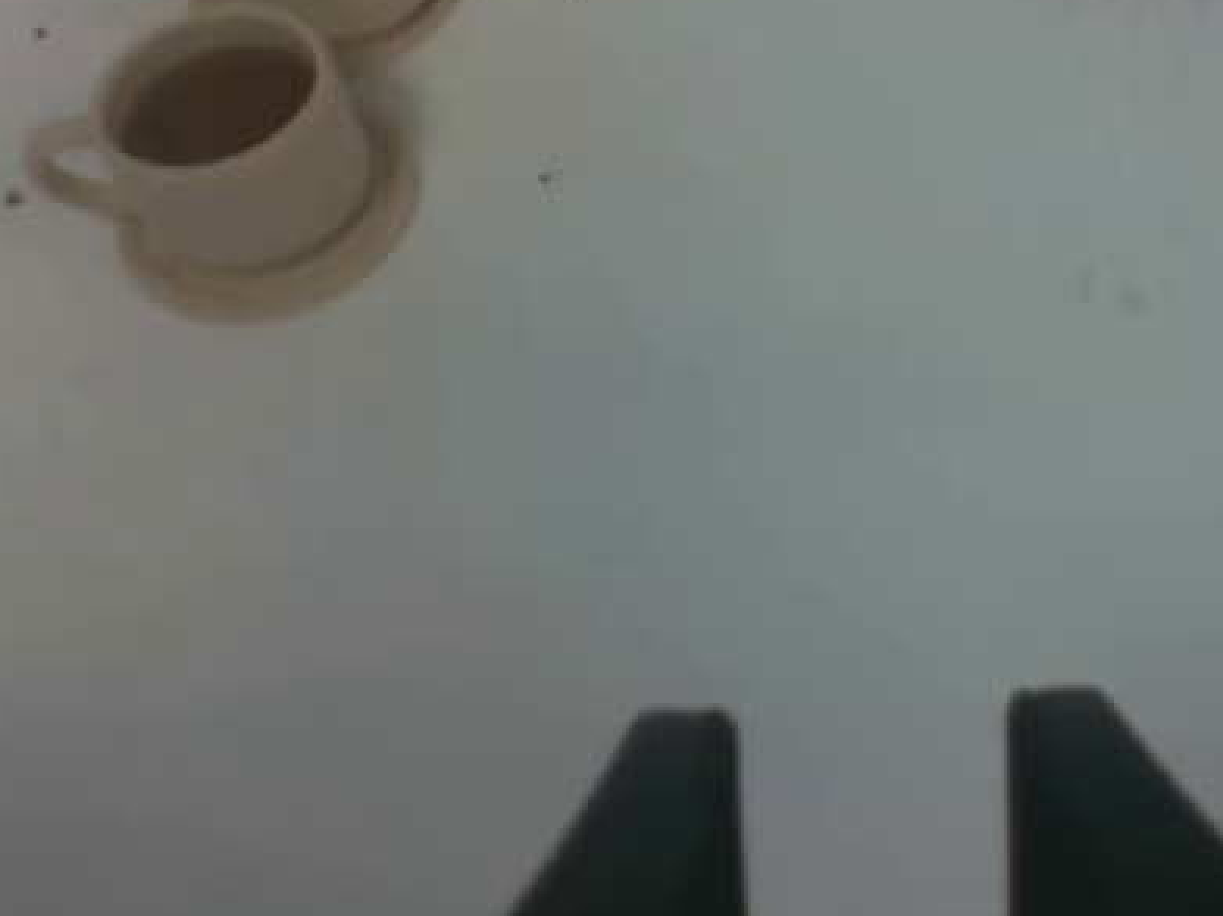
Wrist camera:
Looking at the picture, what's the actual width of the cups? The cups are approximately 0.058 metres in width.
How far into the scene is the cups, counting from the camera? The picture puts the cups at a depth of 0.460 metres.
